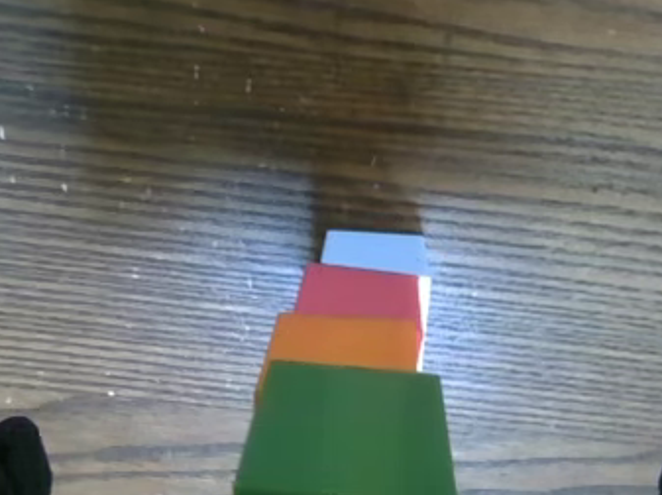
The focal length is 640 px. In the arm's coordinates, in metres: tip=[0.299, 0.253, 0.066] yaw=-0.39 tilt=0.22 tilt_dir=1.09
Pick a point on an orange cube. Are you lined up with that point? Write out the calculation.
Orange cube: pixel (346, 342)
Going straight down, the gripper lands at: (357, 452)
Offset right in the image ≈ -0.003 m
Offset up in the image ≈ 0.007 m
Image right, in the arm's axes = (cos(yaw), sin(yaw)) = (cos(-0.39), sin(-0.39)) = (0.925, -0.380)
Image up, in the arm's axes = (-sin(yaw), cos(yaw)) = (0.380, 0.925)
Move = offset right × image right + offset up × image up = -0.003 × (0.925, -0.380) + 0.007 × (0.380, 0.925) = (0.000, 0.008) m
New position = tip + move = (0.299, 0.253) + (0.000, 0.008) = (0.299, 0.261) m
Distance to move = √(0.000² + 0.008²) = 0.008 m
Lined up (within 0.02 m)? 0.008 < 0.02, so yes
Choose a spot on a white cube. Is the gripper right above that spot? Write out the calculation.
White cube: pixel (374, 252)
Going straight down, the gripper lands at: (357, 452)
Offset right in the image ≈ 0.001 m
Offset up in the image ≈ 0.006 m
Image right, in the arm's axes = (cos(yaw), sin(yaw)) = (cos(-0.39), sin(-0.39)) = (0.925, -0.380)
Image up, in the arm's axes = (-sin(yaw), cos(yaw)) = (0.380, 0.925)
Move = offset right × image right + offset up × image up = 0.001 × (0.925, -0.380) + 0.006 × (0.380, 0.925) = (0.003, 0.005) m
New position = tip + move = (0.299, 0.253) + (0.003, 0.005) = (0.302, 0.258) m
Distance to move = √(0.003² + 0.005²) = 0.006 m
Lined up (within 0.02 m)? 0.006 < 0.02, so yes
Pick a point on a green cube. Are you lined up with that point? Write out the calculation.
Green cube: pixel (346, 482)
Going straight down, the gripper lands at: (357, 452)
Offset right in the image ≈ 0.000 m
Offset up in the image ≈ 0.011 m (measured in the arm's xy plane; from this camera angle, the point appears below the landing spot)
Image right, in the arm's axes = (cos(yaw), sin(yaw)) = (cos(-0.39), sin(-0.39)) = (0.925, -0.380)
Image up, in the arm's axes = (-sin(yaw), cos(yaw)) = (0.380, 0.925)
Move = offset right × image right + offset up × image up = 0.000 × (0.925, -0.380) + 0.011 × (0.380, 0.925) = (0.004, 0.010) m
New position = tip + move = (0.299, 0.253) + (0.004, 0.010) = (0.303, 0.263) m
Distance to move = √(0.004² + 0.010²) = 0.011 m
Lined up (within 0.02 m)? 0.011 < 0.02, so yes
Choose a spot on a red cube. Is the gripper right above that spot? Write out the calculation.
Red cube: pixel (364, 291)
Going straight down, the gripper lands at: (357, 452)
Offset right in the image ≈ -0.001 m
Offset up in the image ≈ 0.008 m
Image right, in the arm's axes = (cos(yaw), sin(yaw)) = (cos(-0.39), sin(-0.39)) = (0.925, -0.380)
Image up, in the arm's axes = (-sin(yaw), cos(yaw)) = (0.380, 0.925)
Move = offset right × image right + offset up × image up = -0.001 × (0.925, -0.380) + 0.008 × (0.380, 0.925) = (0.002, 0.008) m
New position = tip + move = (0.299, 0.253) + (0.002, 0.008) = (0.301, 0.261) m
Distance to move = √(0.002² + 0.008²) = 0.008 m
Lined up (within 0.02 m)? 0.008 < 0.02, so yes
